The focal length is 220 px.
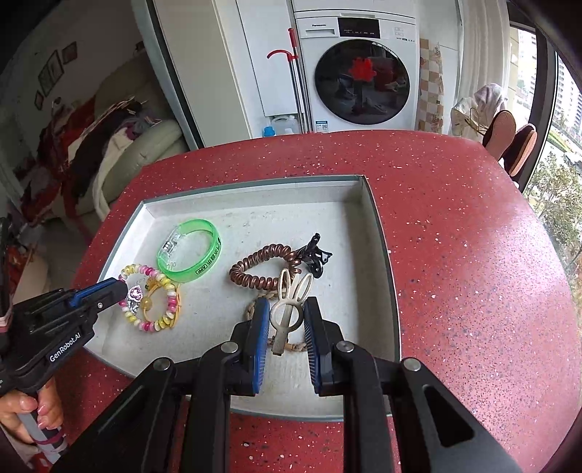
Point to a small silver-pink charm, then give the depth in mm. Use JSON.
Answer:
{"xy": [134, 295], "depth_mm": 194}

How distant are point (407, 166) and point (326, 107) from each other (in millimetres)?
968

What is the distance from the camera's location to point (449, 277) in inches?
6.52

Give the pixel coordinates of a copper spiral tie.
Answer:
(262, 266)

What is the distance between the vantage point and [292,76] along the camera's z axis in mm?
756

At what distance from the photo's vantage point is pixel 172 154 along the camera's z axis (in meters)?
0.925

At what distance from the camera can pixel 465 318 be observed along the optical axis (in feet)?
0.457

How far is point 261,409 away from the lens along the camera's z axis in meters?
0.131

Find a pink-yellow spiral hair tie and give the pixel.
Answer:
[152,298]

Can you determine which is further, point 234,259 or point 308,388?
point 234,259

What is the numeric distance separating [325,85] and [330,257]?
1097 millimetres

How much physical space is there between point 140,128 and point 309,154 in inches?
39.49

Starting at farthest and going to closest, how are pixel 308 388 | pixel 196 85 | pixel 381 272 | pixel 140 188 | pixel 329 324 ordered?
pixel 196 85 → pixel 140 188 → pixel 381 272 → pixel 308 388 → pixel 329 324

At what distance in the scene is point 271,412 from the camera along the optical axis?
0.129 metres

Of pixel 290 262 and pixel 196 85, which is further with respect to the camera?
pixel 196 85

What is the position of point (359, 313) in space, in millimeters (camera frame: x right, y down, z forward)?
(58, 51, 164)

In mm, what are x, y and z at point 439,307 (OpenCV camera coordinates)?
(131, 50, 152)

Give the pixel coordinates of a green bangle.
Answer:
(188,249)

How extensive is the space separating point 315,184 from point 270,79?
1104mm

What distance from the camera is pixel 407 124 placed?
980mm

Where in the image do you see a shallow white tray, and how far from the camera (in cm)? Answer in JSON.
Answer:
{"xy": [378, 255], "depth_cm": 16.8}

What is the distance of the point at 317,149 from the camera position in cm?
32.1

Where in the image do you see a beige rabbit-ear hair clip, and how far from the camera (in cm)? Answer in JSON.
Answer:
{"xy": [289, 305], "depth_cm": 12.2}
